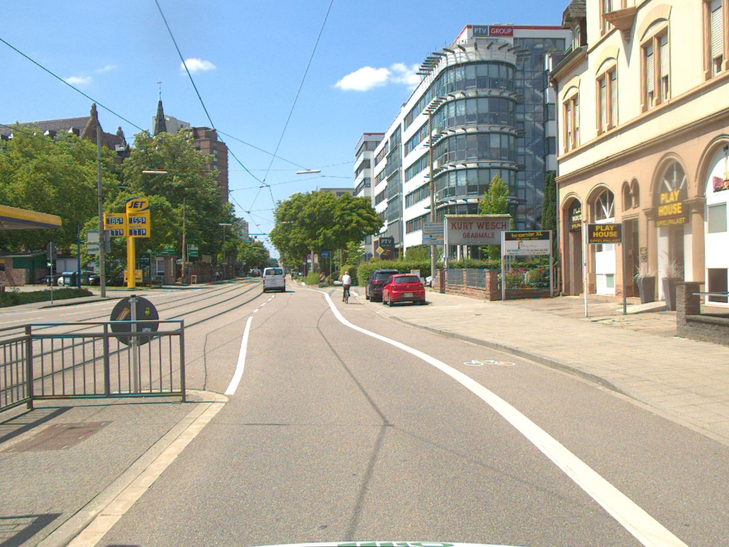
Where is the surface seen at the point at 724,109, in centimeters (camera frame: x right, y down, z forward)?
(893, -386, 1831)

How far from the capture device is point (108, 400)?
8.64 meters

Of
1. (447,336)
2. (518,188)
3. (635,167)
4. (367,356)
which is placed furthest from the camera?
(518,188)

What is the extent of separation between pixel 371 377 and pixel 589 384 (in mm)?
3018

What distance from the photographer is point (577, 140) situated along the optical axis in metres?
30.4

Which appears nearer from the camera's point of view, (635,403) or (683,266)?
(635,403)

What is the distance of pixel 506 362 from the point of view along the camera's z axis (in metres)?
12.5

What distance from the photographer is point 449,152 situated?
7295cm

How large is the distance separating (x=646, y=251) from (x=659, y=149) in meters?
3.10

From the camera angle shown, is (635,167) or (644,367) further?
(635,167)

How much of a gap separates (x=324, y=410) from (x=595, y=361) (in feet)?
18.4

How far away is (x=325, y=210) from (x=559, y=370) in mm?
60861

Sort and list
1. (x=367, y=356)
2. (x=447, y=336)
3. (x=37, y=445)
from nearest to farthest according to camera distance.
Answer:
(x=37, y=445), (x=367, y=356), (x=447, y=336)

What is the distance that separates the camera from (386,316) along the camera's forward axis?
25655mm

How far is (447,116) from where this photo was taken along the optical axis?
69.4 meters

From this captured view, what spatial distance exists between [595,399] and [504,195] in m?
56.3

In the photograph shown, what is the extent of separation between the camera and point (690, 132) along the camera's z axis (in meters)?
20.3

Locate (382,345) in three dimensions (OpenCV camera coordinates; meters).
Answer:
(0.37, 1.42, 15.34)

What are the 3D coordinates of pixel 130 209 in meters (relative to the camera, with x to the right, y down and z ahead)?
(-21.39, -5.54, 66.81)

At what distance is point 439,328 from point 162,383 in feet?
35.3

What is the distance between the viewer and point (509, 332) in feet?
55.9

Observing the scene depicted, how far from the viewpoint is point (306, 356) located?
13231 mm

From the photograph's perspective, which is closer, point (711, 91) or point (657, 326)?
point (657, 326)
